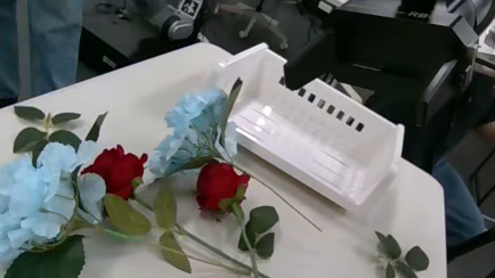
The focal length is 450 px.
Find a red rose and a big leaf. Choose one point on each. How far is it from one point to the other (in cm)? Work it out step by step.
Red rose: pixel (216, 182), depth ≈ 61.4 cm
Big leaf: pixel (122, 215), depth ≈ 53.2 cm
Offset across the image ≈ 10.8 cm
Depth offset = 61.4 - 53.2 = 8.2 cm
Straight-line distance = √(offset across the image² + depth offset²) = √(10.8² + 8.2²) = 13.6 cm
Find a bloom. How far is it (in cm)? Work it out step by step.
Position in the image: (196, 127)
Opposite edges: (180, 102), (195, 158)
Apparent size = √((195 - 180)² + (158 - 102)²) = 58 px
True size ≈ 8.2 cm
Depth = focal length × true size / apparent size = 450 × 8.2 / 58 = 63.6 cm
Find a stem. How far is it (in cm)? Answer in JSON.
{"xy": [236, 210], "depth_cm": 62.6}
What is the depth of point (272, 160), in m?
0.80
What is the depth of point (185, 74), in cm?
97.3
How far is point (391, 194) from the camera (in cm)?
96.4
